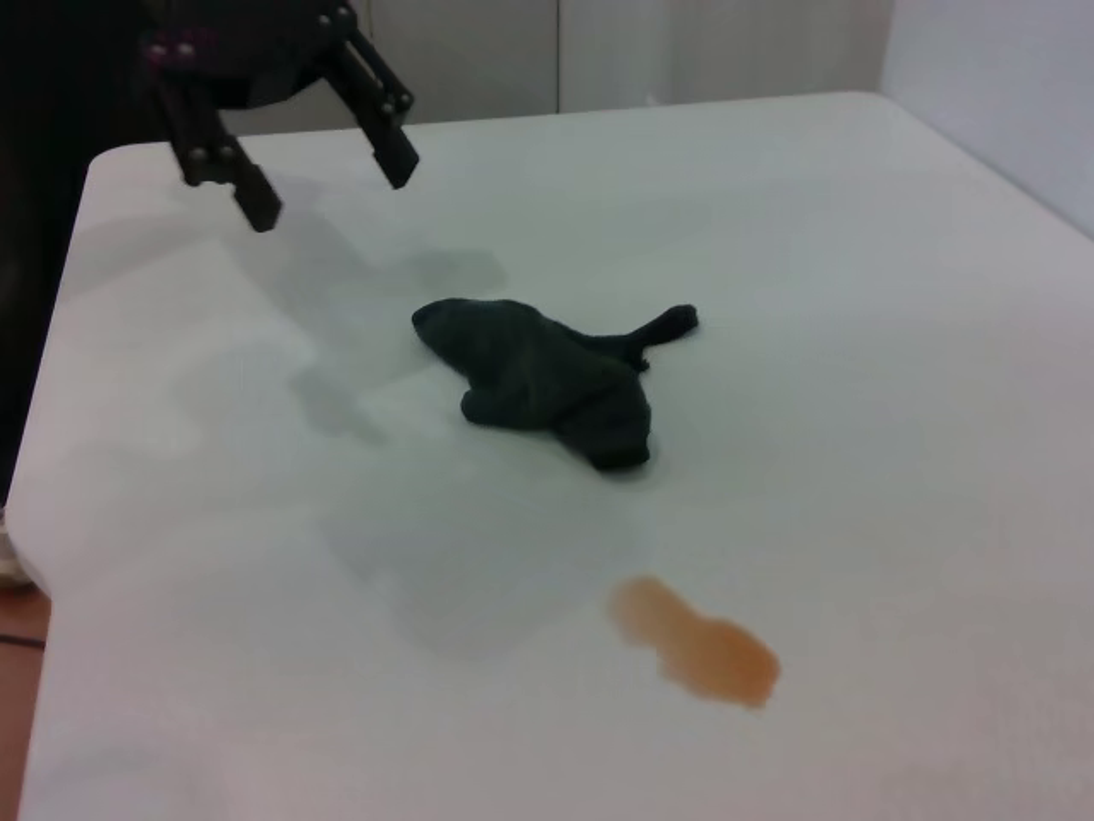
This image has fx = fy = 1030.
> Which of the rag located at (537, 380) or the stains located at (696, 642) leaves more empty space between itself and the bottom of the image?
the rag
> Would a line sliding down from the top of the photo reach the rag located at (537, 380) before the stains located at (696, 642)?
yes
